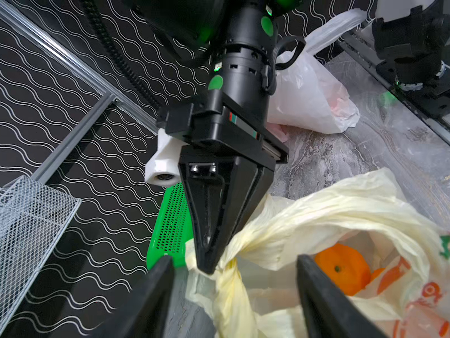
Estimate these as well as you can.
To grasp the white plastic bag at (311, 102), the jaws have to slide right.
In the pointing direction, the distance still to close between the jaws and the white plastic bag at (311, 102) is 33 centimeters.
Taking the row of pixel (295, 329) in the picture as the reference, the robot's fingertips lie above it.
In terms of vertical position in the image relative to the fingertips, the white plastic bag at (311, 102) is further up.
